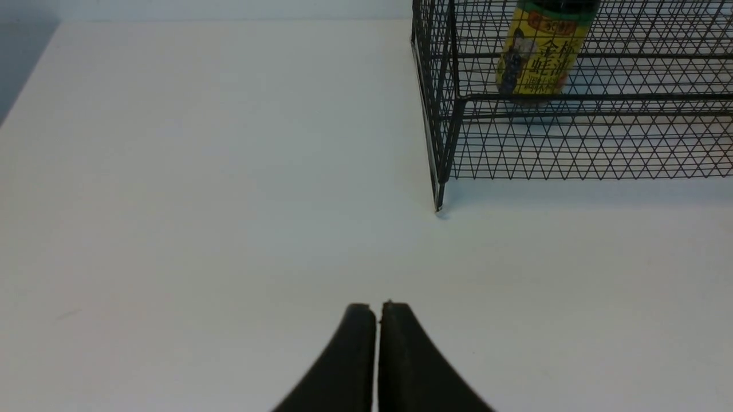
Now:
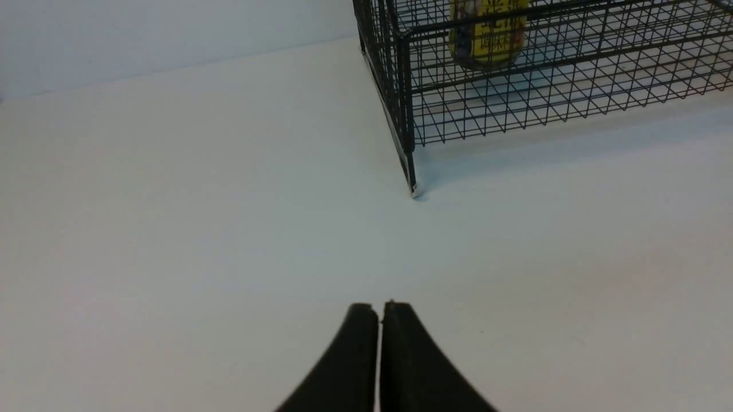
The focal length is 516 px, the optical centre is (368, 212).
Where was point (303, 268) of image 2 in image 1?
[334, 264]
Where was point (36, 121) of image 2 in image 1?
[94, 54]
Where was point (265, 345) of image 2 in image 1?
[298, 329]
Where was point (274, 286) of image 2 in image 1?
[308, 276]
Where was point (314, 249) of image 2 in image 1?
[345, 247]
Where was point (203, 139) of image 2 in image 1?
[253, 110]
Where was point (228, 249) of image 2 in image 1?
[271, 232]
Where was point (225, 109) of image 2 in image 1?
[276, 78]
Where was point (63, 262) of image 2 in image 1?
[127, 216]
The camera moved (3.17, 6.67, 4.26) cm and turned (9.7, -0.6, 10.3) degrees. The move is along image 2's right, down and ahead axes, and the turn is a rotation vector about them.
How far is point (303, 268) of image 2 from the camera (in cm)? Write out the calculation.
In image 1: (334, 264)
Lens distortion: small
Without the rotation = (334, 264) rotated by (-9.7, 0.6, -10.3) degrees = (357, 359)
Shift in y = 359 − 268 = 91 px
Pixels from centre = 359 − 212 = 147 px
Depth = (focal length × move down − pixels from centre × move ahead) / shift = (516 × 6.67 − 147 × 4.26) / 91 = (3441.72 − 626.22) / 91 = 2815.5 / 91 = 30.9 cm
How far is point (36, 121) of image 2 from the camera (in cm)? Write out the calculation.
In image 1: (94, 54)
Lens distortion: small
Without the rotation = (94, 54) rotated by (-9.7, 0.6, -10.3) degrees = (93, 194)
Shift in y = 194 − 121 = 73 px
Pixels from centre = 194 − 212 = -18 px
Depth = (focal length × move down − pixels from centre × move ahead) / shift = (516 × 6.67 − (-18) × 4.26) / 73 = (3441.72 − (-76.68)) / 73 = 3518.4 / 73 = 48.2 cm
